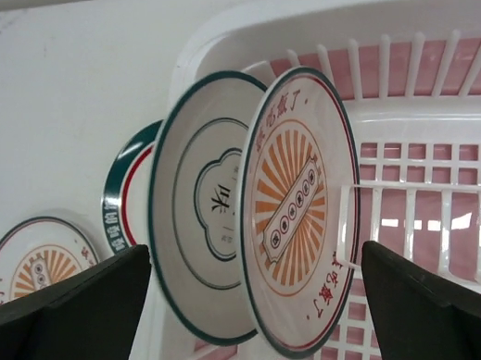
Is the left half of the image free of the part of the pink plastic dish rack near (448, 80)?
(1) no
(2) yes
(2) yes
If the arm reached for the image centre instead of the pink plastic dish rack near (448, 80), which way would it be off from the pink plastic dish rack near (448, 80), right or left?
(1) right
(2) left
(2) left
